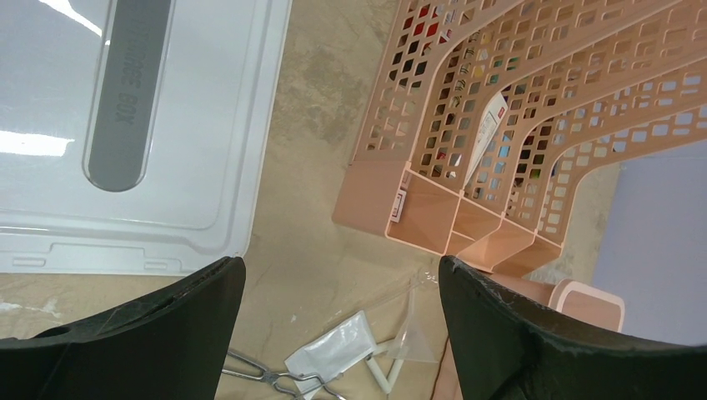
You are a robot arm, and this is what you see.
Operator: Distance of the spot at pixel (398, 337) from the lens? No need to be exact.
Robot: about 442 millimetres
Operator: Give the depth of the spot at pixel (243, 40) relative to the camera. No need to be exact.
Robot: about 294 millimetres
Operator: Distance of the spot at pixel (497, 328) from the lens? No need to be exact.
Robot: about 88 millimetres
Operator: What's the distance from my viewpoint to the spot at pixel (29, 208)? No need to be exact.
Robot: about 228 millimetres
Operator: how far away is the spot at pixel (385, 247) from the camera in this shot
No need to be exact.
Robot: about 424 millimetres
